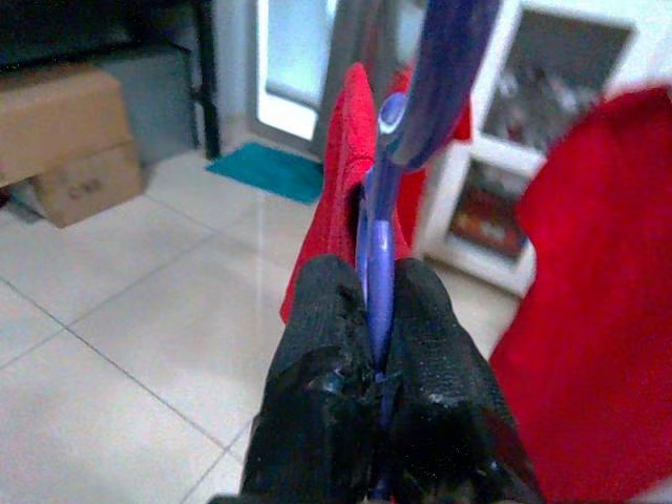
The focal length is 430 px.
> Is pixel column 374, row 470 at less than 4 cm from the camera?
a. No
b. Yes
a
> Is pixel column 375, row 185 at less than 3 cm from the camera?
a. No
b. Yes
a
> Is pixel column 40, row 321 at less than 250 cm from the camera?
a. Yes
b. No
a
> Is pixel column 23, row 308 at less than 200 cm from the camera?
a. No
b. Yes
b
> Is pixel column 425, row 348 at less than 8 cm from the camera?
a. No
b. Yes
b
> Is pixel column 392, row 452 at less than 11 cm from the camera?
a. Yes
b. No
a
> How far apart are pixel column 375, row 185 and pixel column 23, row 308 in real space, point to point?
a. 129 cm
b. 61 cm
c. 89 cm
d. 42 cm
a
> Could you estimate how far pixel column 633, row 30 is from the camera?
a. 86 cm
b. 141 cm
c. 234 cm
a
